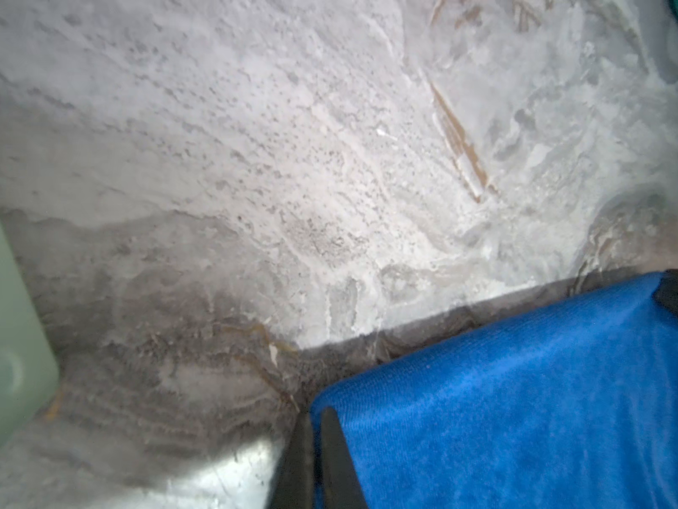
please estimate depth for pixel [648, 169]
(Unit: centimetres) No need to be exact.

19 cm

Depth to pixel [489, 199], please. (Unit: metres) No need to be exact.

0.14 m

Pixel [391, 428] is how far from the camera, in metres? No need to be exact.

0.11 m

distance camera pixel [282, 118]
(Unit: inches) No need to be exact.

4 in

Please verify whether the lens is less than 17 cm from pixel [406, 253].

yes

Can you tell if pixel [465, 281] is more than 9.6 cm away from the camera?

yes

